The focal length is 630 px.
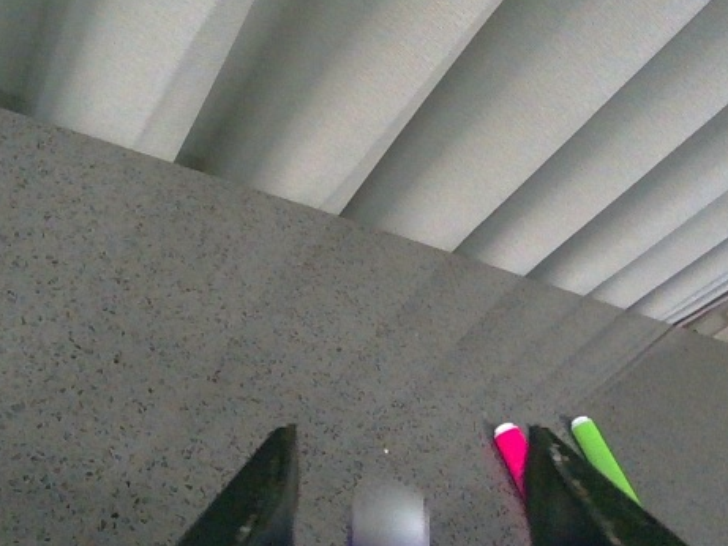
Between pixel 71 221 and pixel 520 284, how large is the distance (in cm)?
39.7

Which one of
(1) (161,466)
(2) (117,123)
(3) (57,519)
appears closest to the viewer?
(3) (57,519)

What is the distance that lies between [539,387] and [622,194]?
227 mm

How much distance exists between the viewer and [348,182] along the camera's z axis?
438 mm

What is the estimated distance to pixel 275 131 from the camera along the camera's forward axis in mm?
409

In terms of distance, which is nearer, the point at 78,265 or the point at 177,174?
the point at 78,265

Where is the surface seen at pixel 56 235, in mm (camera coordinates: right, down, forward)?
(-139, -17, 281)

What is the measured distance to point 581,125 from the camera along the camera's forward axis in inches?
18.02

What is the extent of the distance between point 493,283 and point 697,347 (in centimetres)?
40.1

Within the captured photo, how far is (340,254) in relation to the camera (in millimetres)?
423

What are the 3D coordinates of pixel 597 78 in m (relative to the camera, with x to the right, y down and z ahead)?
(0.153, -0.127, 0.425)

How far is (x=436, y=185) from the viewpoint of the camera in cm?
48.5

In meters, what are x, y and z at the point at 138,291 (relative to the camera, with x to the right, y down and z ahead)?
(-0.104, 0.008, 0.286)

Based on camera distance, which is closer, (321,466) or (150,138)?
(321,466)

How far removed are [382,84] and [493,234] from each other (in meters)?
0.221

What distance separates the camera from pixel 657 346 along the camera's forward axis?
27.06 inches

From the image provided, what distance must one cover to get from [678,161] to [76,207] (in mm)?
494

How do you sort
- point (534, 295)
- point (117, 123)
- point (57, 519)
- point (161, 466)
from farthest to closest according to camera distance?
point (534, 295) > point (117, 123) > point (161, 466) > point (57, 519)

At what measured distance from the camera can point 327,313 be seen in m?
0.368

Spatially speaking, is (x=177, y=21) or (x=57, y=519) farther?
(x=177, y=21)

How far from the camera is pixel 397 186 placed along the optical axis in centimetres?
47.7

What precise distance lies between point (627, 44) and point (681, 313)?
493 mm

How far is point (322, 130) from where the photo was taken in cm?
40.2
